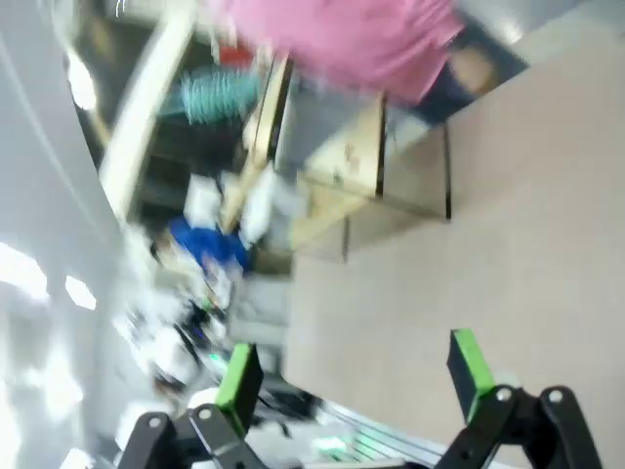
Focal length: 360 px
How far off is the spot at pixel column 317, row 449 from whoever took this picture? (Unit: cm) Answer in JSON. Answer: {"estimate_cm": 92.7}
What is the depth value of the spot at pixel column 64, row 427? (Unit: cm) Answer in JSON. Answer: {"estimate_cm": 303.8}
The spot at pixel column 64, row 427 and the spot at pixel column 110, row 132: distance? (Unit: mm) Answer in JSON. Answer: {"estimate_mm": 4054}
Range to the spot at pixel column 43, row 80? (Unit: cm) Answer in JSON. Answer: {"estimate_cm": 164.4}
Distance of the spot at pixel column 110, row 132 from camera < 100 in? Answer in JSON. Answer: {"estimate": false}
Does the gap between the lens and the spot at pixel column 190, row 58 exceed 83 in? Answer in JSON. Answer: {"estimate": true}
